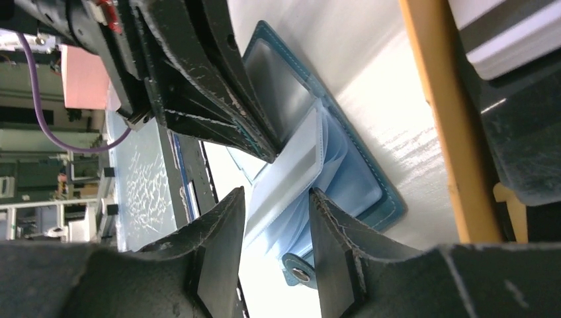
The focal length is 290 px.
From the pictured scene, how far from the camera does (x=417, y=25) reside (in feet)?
0.296

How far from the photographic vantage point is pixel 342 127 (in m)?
0.162

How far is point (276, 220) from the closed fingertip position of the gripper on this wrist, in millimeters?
29

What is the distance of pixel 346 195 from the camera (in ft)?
0.504

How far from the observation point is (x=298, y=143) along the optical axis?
0.173 m

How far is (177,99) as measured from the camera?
184mm

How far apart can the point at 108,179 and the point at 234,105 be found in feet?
2.414

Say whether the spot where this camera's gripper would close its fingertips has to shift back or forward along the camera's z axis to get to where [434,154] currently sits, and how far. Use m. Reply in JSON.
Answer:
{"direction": "back", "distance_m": 0.024}

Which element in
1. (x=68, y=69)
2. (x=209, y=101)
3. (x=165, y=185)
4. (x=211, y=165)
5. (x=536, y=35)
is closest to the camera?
(x=536, y=35)

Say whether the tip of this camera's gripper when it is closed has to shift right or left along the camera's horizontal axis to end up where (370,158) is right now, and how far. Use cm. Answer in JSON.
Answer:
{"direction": "right", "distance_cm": 4.9}

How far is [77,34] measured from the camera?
0.160m

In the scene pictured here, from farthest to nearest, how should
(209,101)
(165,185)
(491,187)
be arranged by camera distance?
(165,185), (209,101), (491,187)

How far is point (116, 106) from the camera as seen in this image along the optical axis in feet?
2.450

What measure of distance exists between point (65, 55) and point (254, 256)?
33.51 inches

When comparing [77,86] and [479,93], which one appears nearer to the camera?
[479,93]

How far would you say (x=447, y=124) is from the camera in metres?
0.086

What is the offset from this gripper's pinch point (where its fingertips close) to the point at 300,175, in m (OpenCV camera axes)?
(0.013, -0.008, 0.009)

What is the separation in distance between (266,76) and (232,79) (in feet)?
0.131

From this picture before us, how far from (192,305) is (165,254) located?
0.012 m

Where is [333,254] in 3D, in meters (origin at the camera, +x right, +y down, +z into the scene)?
(0.015, 0.025, 0.077)

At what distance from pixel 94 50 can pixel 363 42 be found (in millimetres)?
152

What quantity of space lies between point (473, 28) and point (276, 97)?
0.125 metres

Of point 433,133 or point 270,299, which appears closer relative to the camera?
point 433,133

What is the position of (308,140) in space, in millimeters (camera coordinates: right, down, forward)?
(17, -11, 163)

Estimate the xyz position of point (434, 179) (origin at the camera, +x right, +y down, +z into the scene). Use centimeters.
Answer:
(6.8, 0.8, 12.5)

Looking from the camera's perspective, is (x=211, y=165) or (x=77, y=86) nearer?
(x=211, y=165)

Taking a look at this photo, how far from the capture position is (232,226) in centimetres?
10.5
